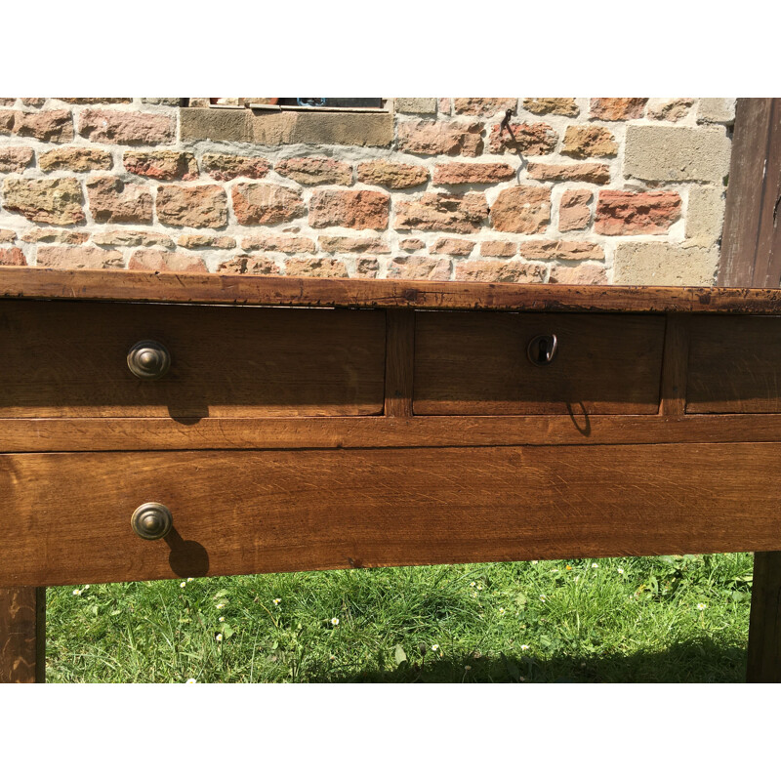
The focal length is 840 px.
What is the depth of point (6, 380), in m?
0.923
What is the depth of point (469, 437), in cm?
98.8
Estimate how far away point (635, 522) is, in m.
1.022
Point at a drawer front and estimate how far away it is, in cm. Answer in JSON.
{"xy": [530, 388], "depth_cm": 99.5}
